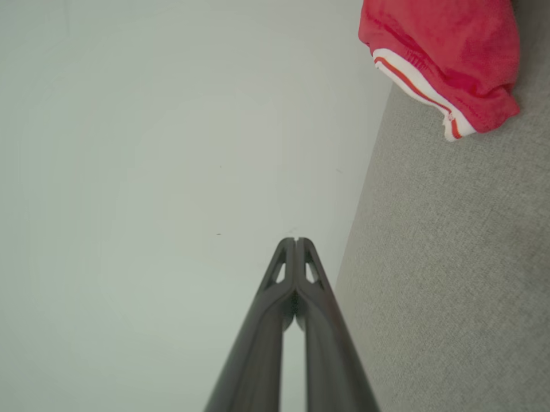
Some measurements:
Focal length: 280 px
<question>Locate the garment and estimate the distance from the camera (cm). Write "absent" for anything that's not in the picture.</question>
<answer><443, 45>, 14 centimetres</answer>
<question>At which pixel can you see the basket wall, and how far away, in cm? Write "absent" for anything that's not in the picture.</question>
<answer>absent</answer>
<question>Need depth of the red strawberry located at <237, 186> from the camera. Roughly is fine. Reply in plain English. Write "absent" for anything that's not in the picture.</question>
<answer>absent</answer>
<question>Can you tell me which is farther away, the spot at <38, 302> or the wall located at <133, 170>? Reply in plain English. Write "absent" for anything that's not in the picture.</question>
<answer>For the spot at <38, 302> versus the wall located at <133, 170>, the deeper object is the spot at <38, 302>.</answer>
